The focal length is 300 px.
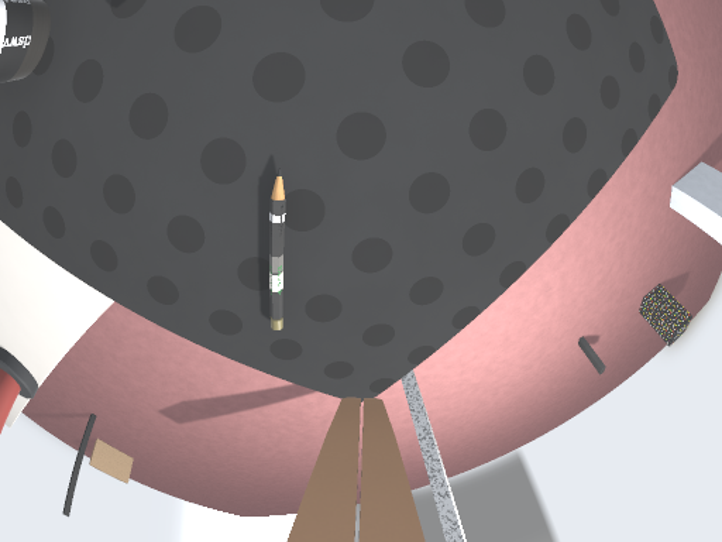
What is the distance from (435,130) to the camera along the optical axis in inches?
5.31

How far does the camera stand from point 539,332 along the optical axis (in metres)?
1.526

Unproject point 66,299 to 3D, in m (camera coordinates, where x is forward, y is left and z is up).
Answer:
(0.153, 0.233, -0.023)

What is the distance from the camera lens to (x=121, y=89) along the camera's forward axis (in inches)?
3.71

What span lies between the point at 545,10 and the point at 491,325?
4.834 ft

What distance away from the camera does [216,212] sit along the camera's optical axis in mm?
143

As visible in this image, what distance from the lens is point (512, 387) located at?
6.158 feet

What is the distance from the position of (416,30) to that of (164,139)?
0.432 feet

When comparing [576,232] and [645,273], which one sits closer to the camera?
[576,232]

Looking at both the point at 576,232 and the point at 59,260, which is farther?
the point at 576,232

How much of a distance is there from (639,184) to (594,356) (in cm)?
116.3

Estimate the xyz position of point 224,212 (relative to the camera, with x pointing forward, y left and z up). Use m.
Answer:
(0.144, 0.072, 0.031)

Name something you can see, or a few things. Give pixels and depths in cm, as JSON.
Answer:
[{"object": "pencil", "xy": [277, 253], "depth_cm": 15.4}]

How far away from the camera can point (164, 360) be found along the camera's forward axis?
48.36 inches

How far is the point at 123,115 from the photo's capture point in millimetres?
102

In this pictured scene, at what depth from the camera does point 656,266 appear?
56.94 inches

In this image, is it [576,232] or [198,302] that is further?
[576,232]

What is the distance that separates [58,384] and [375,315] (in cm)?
265.4
